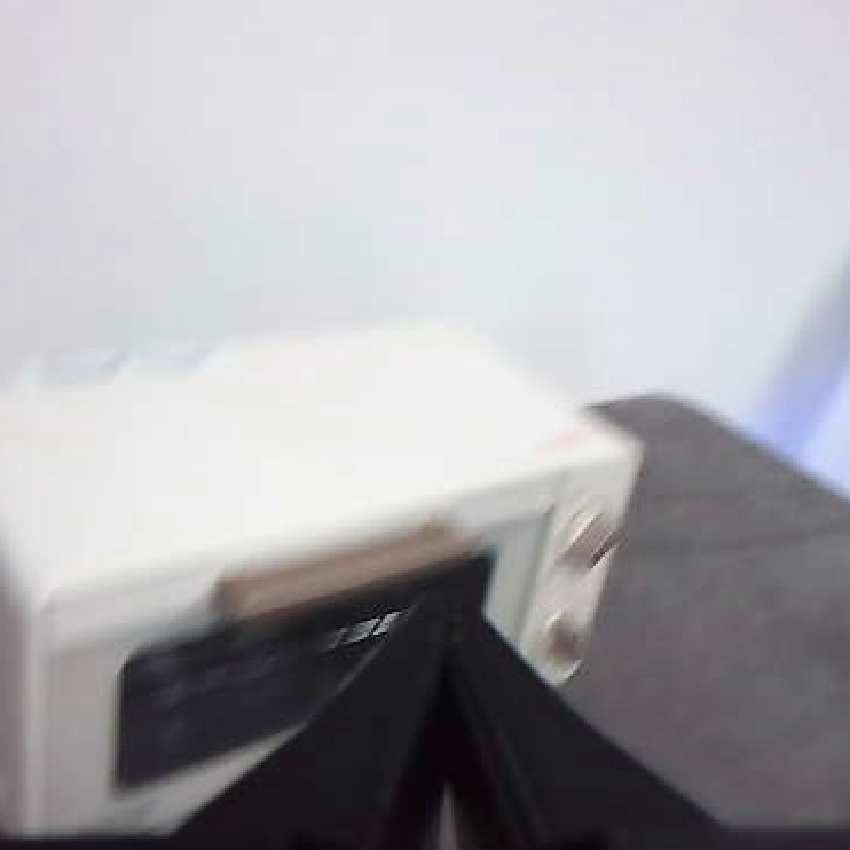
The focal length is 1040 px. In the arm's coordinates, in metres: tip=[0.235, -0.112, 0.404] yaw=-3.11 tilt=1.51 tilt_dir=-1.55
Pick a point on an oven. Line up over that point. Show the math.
Oven: at (246, 537)
Spot straight below the gripper: below the picture
Offset right in the picture ≈ -0.065 m
Offset up in the picture ≈ 0.315 m
Picture right, in the arm's axes = (cos(yaw), sin(yaw)) = (cos(-3.11), sin(-3.11)) = (-1.000, -0.032)
Picture up, in the arm's axes = (-sin(yaw), cos(yaw)) = (0.032, -1.000)
Move = offset right × picture right + offset up × picture up = -0.065 × (-1.000, -0.032) + 0.315 × (0.032, -1.000) = (0.075, -0.313) m
New position = tip + move = (0.235, -0.112) + (0.075, -0.313) = (0.310, -0.425) m
Distance to move = √(0.075² + (-0.313)²) = 0.322 m
Lined up before the move (within 0.02 m)? 0.322 ≥ 0.02, so no
